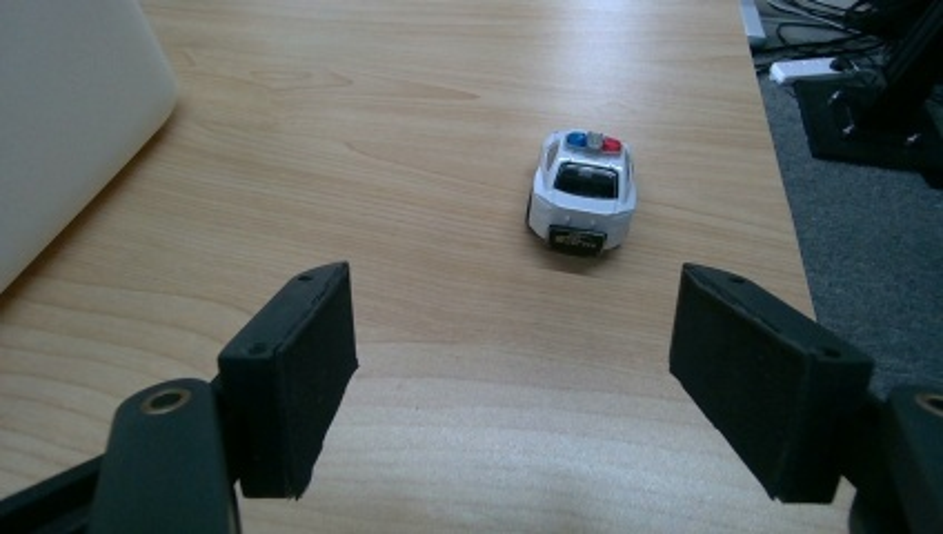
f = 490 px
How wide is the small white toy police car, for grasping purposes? 1.6 inches
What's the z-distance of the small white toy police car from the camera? 7.0 inches
